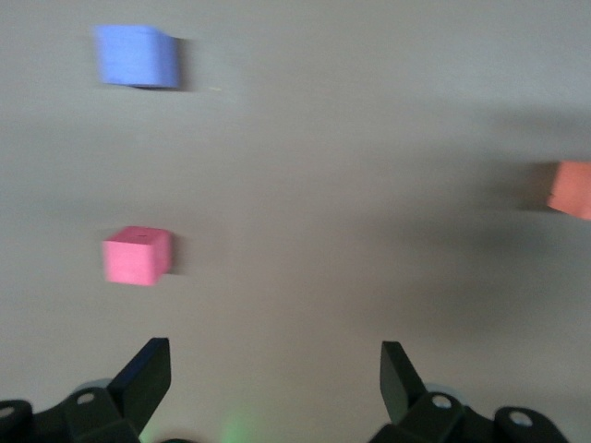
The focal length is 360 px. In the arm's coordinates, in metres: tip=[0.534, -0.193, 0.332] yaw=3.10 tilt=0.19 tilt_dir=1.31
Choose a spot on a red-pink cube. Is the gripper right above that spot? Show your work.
Red-pink cube: at (136, 254)
Spot straight below the gripper: (301, 203)
Gap right in the image: about -0.212 m
Gap up in the image: about -0.054 m
Image right, in the arm's axes = (cos(yaw), sin(yaw)) = (cos(3.10), sin(3.10)) = (-0.999, 0.042)
Image up, in the arm's axes = (-sin(yaw), cos(yaw)) = (-0.042, -0.999)
Move = gap right * image right + gap up * image up = -0.212 * (-0.999, 0.042) + (-0.054) * (-0.042, -0.999) = (0.214, 0.045) m
Target = tip + move = (0.534, -0.193) + (0.214, 0.045) = (0.748, -0.148) m
Distance to move = sqrt(0.214^2 + 0.045^2) = 0.219 m
Lined up (within 0.02 m)? 0.219 >= 0.02, so no
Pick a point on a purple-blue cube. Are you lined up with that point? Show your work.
Purple-blue cube: at (138, 57)
Spot straight below the gripper: (301, 203)
Gap right in the image: about -0.172 m
Gap up in the image: about 0.178 m
Image right, in the arm's axes = (cos(yaw), sin(yaw)) = (cos(3.10), sin(3.10)) = (-0.999, 0.042)
Image up, in the arm's axes = (-sin(yaw), cos(yaw)) = (-0.042, -0.999)
Move = gap right * image right + gap up * image up = -0.172 * (-0.999, 0.042) + 0.178 * (-0.042, -0.999) = (0.164, -0.185) m
Target = tip + move = (0.534, -0.193) + (0.164, -0.185) = (0.698, -0.378) m
Distance to move = sqrt(0.164^2 + (-0.185)^2) = 0.247 m
Lined up (within 0.02 m)? 0.247 >= 0.02, so no
